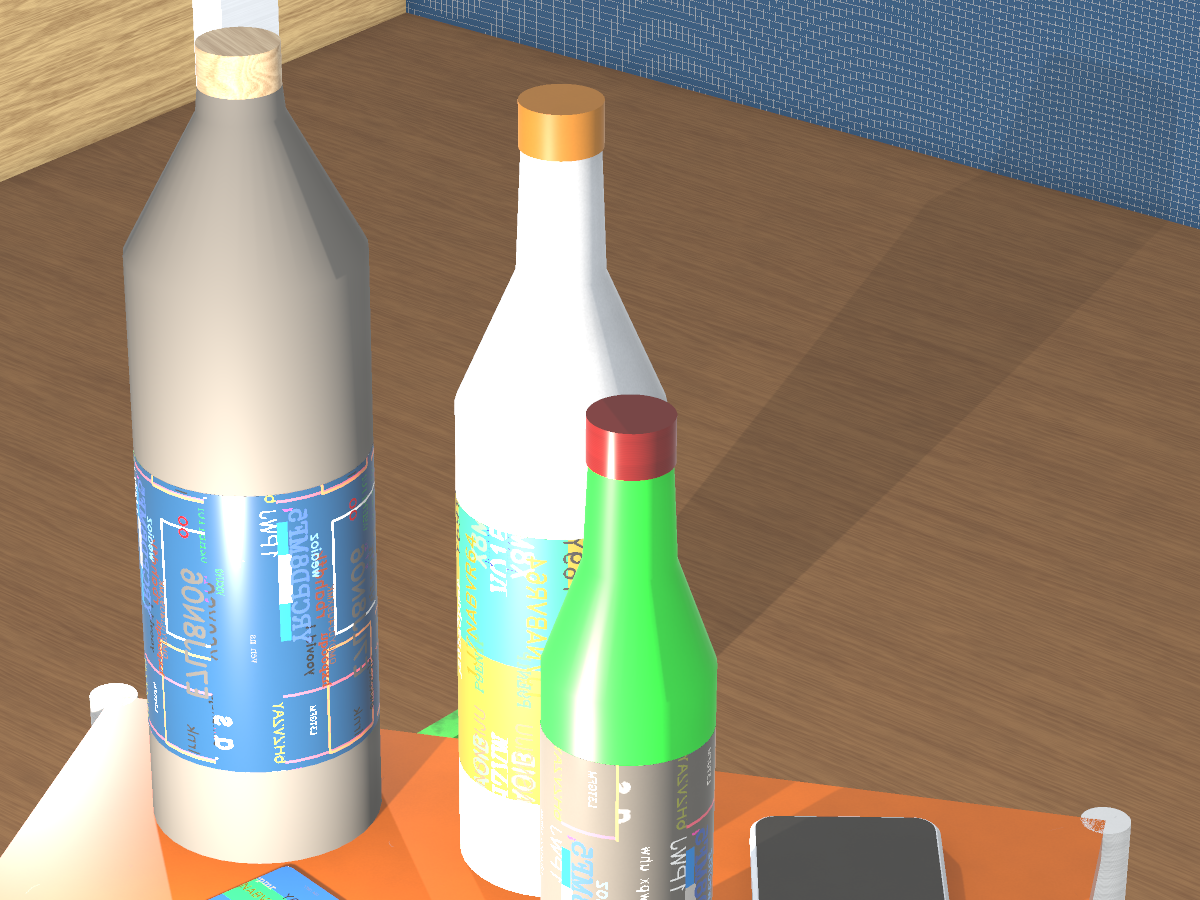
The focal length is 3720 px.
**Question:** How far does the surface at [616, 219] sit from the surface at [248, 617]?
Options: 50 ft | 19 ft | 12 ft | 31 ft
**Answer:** 12 ft

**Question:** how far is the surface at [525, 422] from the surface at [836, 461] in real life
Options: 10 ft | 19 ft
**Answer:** 10 ft

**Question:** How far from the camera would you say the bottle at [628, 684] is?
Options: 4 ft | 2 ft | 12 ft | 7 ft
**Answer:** 4 ft

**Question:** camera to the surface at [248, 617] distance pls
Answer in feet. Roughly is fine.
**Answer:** 4 ft

